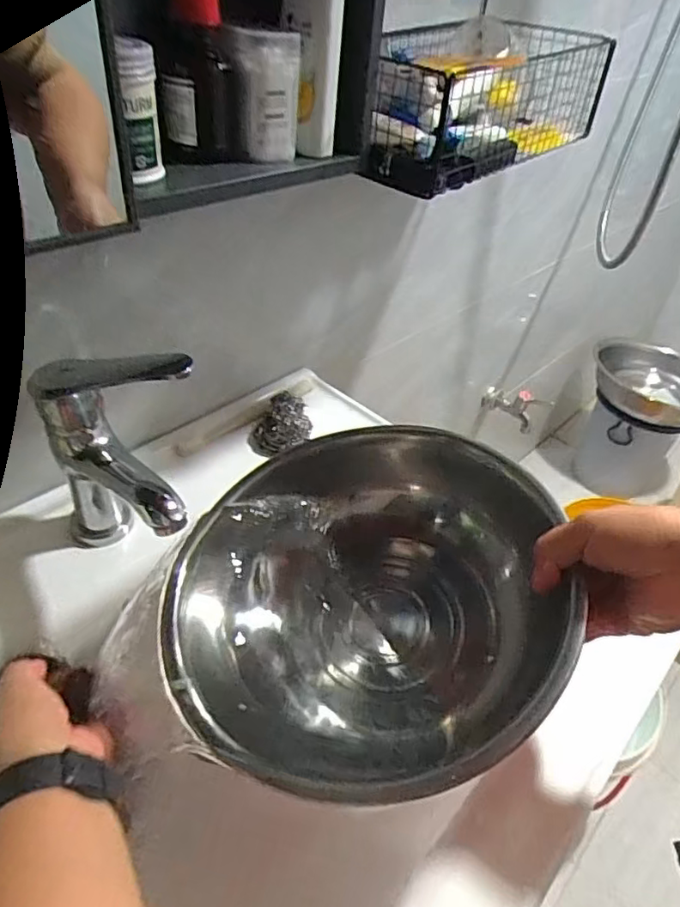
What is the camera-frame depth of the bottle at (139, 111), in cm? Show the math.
Opposite edges: (130, 36), (150, 184)
Actual span across the line of sight ≈ 8.9 cm
Span in pixels = sqrt((150 - 130)^2 + (184 - 36)^2) = 149 px
Focal length ≈ 580 px
Depth = focal length * actual span / span in pixels = 580 * 8.9 / 149 = 34.6 cm
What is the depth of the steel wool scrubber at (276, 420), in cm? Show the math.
Opposite edges: (248, 439), (305, 410)
Actual span across the line of sight ≈ 6.7 cm
Span in pixels = sqrt((305 - 248)^2 + (439 - 410)^2) = 64 px
Depth = focal length * actual span / span in pixels = 580 * 6.7 / 64 = 60.7 cm
